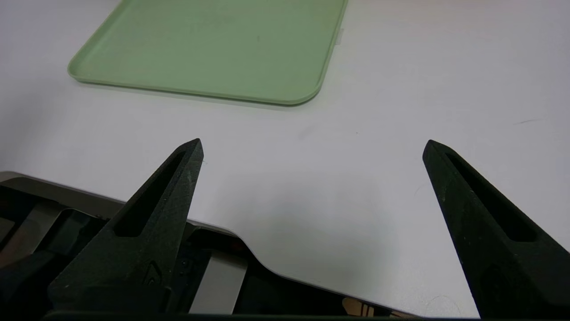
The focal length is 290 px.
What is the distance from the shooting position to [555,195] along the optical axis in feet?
0.75

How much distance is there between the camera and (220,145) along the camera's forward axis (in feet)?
1.02

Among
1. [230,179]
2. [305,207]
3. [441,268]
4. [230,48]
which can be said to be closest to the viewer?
[441,268]

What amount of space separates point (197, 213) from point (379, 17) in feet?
1.07

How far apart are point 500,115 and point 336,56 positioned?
18.2cm

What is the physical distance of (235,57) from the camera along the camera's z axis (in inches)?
14.72

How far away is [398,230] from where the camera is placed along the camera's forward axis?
236 mm

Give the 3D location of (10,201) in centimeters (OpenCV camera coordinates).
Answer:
(-42.2, 6.0, 43.6)

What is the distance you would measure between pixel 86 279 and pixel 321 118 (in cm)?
26.7

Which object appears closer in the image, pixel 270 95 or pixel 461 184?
pixel 461 184

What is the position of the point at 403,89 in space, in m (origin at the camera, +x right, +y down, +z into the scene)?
(0.123, -0.077, 0.306)

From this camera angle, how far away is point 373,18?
14.53 inches

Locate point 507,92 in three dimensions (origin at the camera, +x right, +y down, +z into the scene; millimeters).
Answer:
(217, -69, 283)

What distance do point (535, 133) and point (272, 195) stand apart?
0.24m

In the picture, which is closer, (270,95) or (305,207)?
(305,207)

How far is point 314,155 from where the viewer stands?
0.28 meters

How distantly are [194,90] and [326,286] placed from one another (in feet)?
0.87

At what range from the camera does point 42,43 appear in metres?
0.48

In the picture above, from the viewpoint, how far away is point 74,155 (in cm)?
34.1

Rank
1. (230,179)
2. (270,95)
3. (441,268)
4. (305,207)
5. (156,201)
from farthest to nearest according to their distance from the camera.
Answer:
1. (270,95)
2. (230,179)
3. (305,207)
4. (441,268)
5. (156,201)

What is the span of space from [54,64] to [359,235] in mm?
512

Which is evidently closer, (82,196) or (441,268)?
(441,268)

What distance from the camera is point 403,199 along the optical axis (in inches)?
9.77
